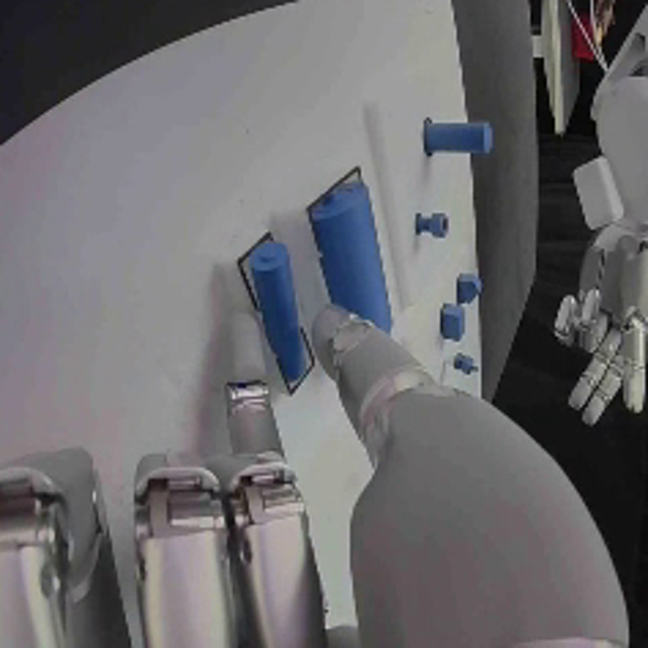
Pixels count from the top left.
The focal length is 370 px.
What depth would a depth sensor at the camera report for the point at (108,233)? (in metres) Somewhere near 0.11 m.
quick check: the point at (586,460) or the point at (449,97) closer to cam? The nearer one is the point at (449,97).
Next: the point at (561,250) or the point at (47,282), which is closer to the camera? That would be the point at (47,282).
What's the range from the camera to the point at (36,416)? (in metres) Roughly 0.09 m.
